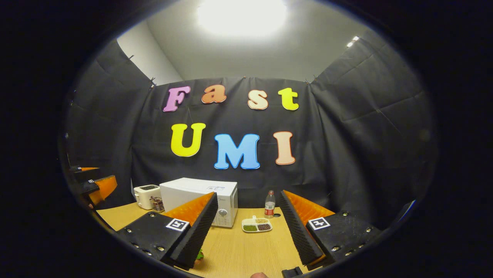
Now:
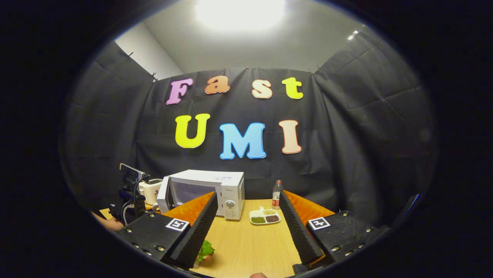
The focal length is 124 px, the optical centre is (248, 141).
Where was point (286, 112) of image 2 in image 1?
[281, 123]
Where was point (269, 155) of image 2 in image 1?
[262, 165]
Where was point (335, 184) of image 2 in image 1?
[328, 194]
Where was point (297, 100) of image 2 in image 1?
[293, 111]
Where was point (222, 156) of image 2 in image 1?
[216, 165]
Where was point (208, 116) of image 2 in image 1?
[203, 125]
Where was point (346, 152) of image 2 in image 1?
[339, 163]
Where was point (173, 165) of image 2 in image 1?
[168, 172]
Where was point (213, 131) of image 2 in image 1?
[209, 141]
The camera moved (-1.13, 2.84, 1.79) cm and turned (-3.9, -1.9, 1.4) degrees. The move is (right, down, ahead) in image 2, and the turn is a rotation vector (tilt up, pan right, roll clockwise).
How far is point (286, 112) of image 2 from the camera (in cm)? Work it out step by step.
Same point in image 1: (281, 123)
Lens distortion: too large to triangulate
Estimated depth ≈ 99.7 cm
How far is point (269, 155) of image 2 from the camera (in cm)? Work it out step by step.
Same point in image 1: (262, 165)
Lens distortion: small
With the camera's turn undone = (262, 165) rotated by (3.9, 1.9, -1.4) degrees = (266, 156)
Disparity in x = 266 - 269 = -3 px, too small to triangulate
Estimated depth ≈ 92.5 cm
